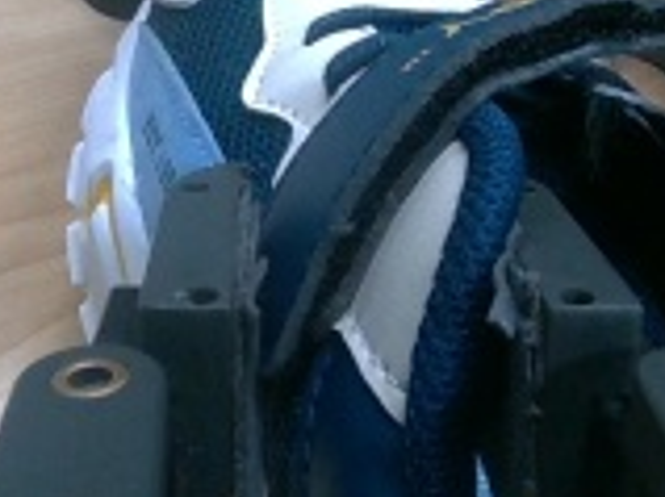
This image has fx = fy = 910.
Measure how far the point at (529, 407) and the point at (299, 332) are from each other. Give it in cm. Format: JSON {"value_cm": 2.2}
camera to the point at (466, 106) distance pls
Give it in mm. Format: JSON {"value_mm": 88}
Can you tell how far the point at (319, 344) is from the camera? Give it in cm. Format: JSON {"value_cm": 8.7}
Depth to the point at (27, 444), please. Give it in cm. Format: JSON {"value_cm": 6.6}
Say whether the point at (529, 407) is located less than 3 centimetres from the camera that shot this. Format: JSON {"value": false}
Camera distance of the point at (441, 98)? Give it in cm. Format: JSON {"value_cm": 8.7}
